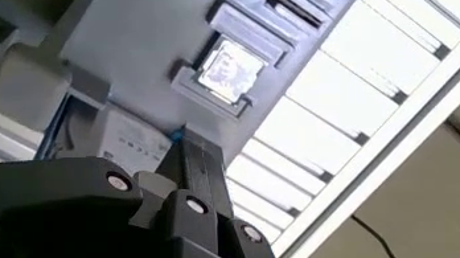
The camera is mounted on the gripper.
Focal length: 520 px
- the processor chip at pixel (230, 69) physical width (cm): 3.6
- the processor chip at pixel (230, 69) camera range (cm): 34.3
